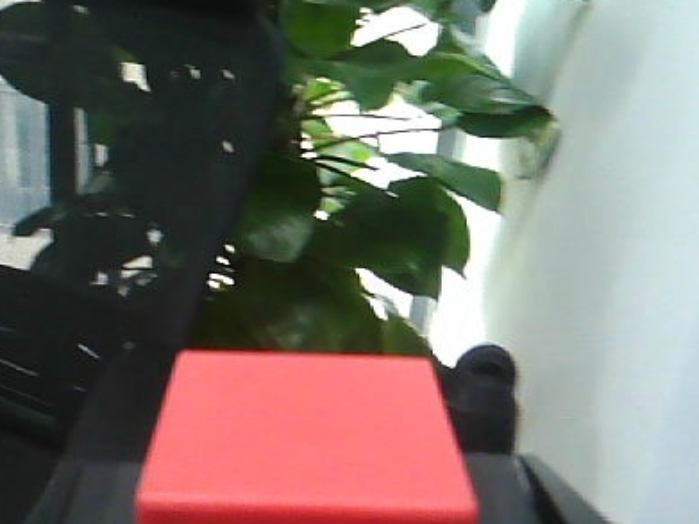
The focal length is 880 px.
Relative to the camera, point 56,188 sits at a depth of 88.4 centimeters.
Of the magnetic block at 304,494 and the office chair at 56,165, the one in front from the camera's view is the magnetic block.
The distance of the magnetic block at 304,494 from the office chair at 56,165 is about 86.5 centimeters.
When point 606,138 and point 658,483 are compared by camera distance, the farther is point 606,138.
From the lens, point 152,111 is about 85.2 centimeters away.
